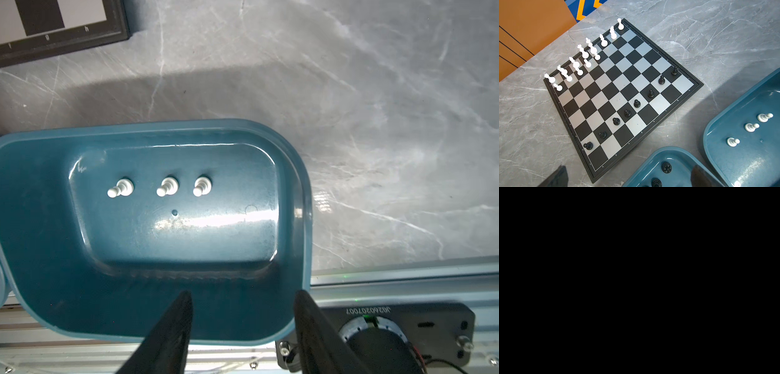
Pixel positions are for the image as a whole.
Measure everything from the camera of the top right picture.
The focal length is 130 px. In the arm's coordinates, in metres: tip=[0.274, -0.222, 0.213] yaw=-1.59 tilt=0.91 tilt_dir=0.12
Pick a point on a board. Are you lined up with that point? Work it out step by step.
Board: pixel (619, 91)
Where the gripper would land, going straight down: (643, 167)
Error right in the image ≈ -0.054 m
Error up in the image ≈ 0.162 m
Image right, in the arm's axes = (cos(yaw), sin(yaw)) = (cos(-1.59), sin(-1.59)) = (-0.019, -1.000)
Image up, in the arm's axes = (-sin(yaw), cos(yaw)) = (1.000, -0.019)
Move = error right × image right + error up × image up = -0.054 × (-0.019, -1.000) + 0.162 × (1.000, -0.019) = (0.163, 0.051) m
Target = tip + move = (0.274, -0.222) + (0.163, 0.051) = (0.437, -0.171) m
Distance to move = √(0.163² + 0.051²) = 0.171 m
Lined up (within 0.02 m)? 0.171 ≥ 0.02, so no
